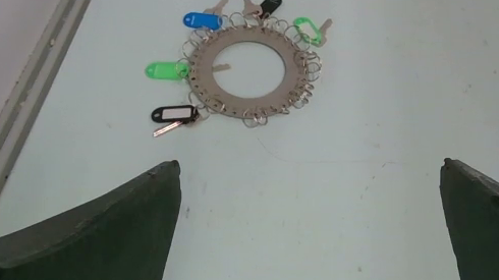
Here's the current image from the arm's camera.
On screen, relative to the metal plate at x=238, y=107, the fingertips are lower.
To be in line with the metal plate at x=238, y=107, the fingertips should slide 8 cm to the left.
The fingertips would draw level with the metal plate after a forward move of 24 cm.
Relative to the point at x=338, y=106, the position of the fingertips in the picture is lower.
